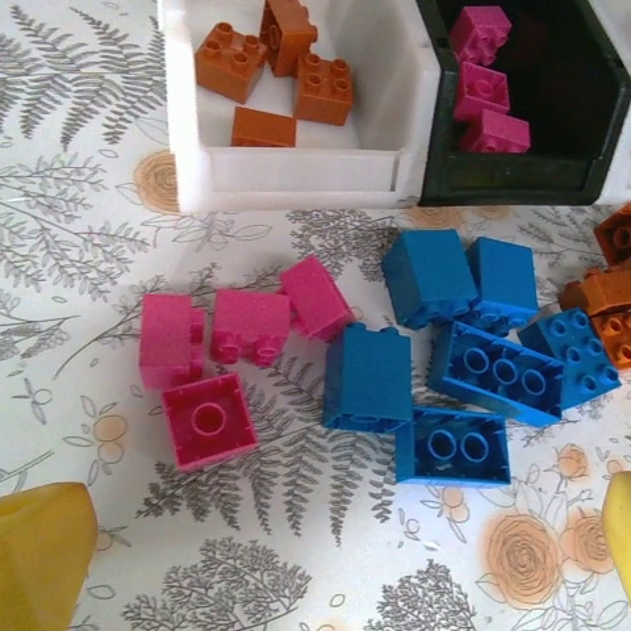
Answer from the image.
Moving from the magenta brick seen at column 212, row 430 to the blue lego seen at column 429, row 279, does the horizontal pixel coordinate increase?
Yes.

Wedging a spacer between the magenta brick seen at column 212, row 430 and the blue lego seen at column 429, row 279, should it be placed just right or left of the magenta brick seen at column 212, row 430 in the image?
Right.

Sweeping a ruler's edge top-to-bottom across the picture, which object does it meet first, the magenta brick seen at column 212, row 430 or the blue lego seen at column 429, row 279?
The blue lego.

